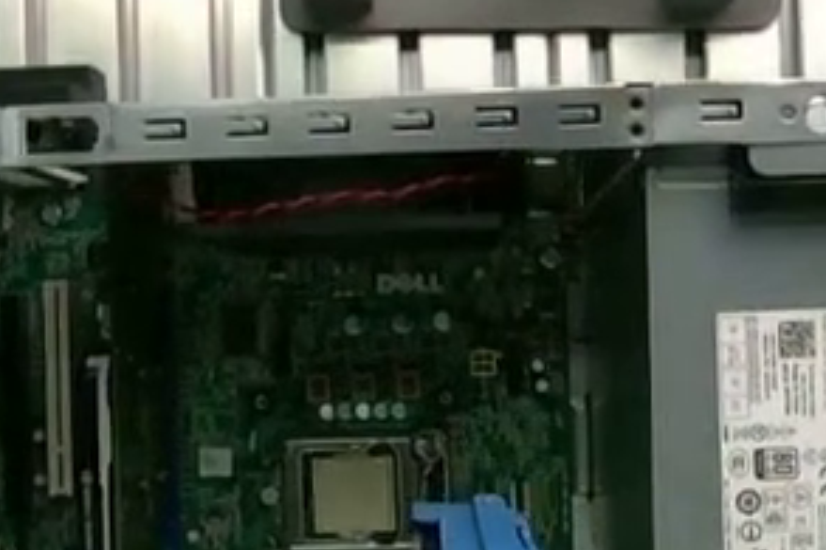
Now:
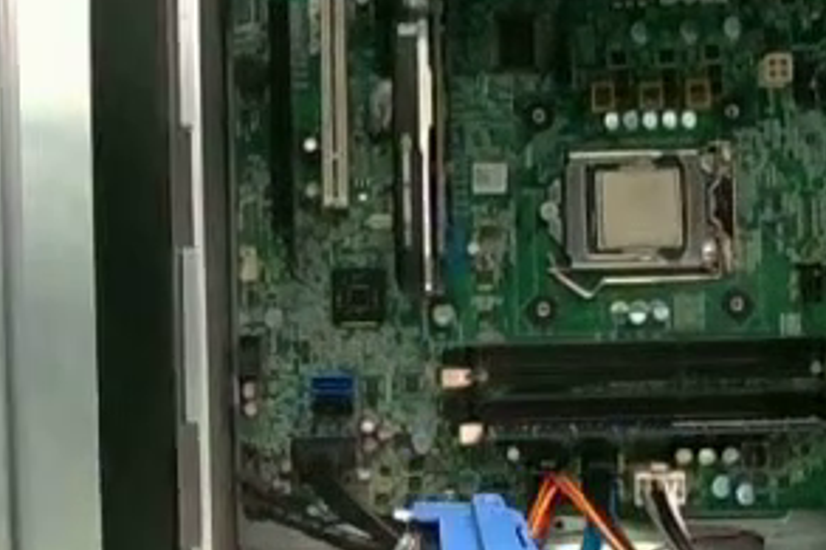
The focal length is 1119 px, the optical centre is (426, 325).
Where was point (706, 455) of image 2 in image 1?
out of view
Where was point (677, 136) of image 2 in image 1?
[391, 425]
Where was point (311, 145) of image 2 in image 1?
[39, 434]
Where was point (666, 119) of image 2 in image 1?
[378, 410]
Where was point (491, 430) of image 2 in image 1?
out of view
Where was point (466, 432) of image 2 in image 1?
out of view
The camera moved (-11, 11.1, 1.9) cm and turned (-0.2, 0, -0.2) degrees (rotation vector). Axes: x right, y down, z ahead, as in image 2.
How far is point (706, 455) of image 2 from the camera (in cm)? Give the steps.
Same point in image 1: out of view, so can't triangulate
Estimated depth ~ 42.2 cm
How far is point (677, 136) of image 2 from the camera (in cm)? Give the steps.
Same point in image 1: (391, 425)
Lens distortion: small
Corrected for the turn = (391, 425) rotated by (0.2, 0, 0.2) degrees = (391, 421)
Disparity in x = 391 - 677 = -286 px
Pixels from centre = 391 - 426 = -35 px
Depth = (focal length * move right - pixels from centre * move ahead) / disparity = (1119 * (-11) - (-35) * 1.9) / (-286) = (-12309 - (-66.5)) / (-286) = -12242.5 / (-286) = 42.8 cm
